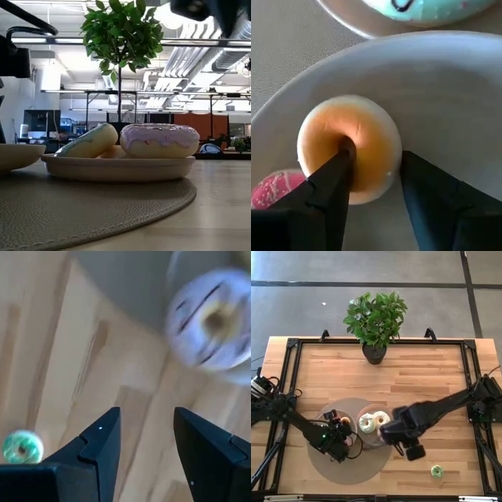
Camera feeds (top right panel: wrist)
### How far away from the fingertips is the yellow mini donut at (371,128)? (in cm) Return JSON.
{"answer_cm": 2.4}

